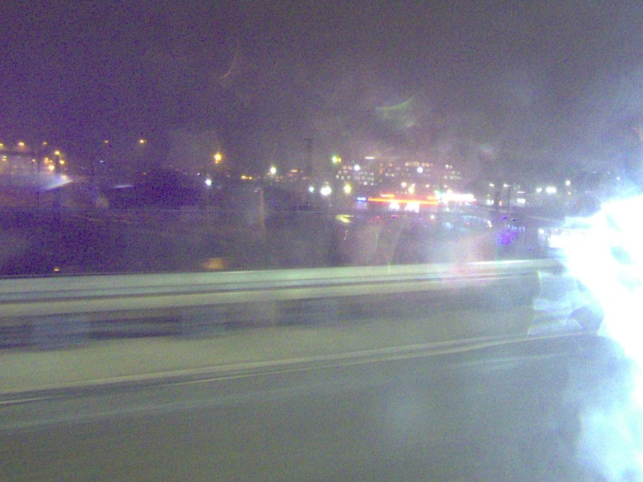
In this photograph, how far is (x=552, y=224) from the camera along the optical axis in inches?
523

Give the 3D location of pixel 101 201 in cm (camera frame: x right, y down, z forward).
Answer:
(-283, -49, 865)

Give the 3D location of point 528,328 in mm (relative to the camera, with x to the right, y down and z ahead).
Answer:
(2355, 947, 7747)

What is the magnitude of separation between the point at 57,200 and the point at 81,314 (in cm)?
225

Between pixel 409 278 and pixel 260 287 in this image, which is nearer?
pixel 260 287

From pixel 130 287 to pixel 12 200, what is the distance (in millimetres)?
3133

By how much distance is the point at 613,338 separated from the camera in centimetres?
742

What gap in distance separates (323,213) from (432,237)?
90.4 inches

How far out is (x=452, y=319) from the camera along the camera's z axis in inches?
306

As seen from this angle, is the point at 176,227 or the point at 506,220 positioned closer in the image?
the point at 176,227

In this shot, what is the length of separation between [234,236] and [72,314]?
324 cm

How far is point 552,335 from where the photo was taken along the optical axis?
301 inches

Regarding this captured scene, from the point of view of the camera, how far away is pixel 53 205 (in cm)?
840

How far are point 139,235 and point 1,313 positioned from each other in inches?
123

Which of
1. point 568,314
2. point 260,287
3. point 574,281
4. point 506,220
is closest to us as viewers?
point 260,287

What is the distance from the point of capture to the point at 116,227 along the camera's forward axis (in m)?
8.82

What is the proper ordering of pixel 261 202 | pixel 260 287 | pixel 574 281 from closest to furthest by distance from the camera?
1. pixel 260 287
2. pixel 261 202
3. pixel 574 281

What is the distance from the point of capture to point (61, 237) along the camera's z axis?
8560mm

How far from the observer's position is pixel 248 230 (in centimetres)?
977

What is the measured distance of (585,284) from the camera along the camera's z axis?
10365 millimetres

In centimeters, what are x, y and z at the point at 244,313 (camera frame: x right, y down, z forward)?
(-84, 75, 741)

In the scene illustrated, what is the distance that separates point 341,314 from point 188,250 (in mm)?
2815
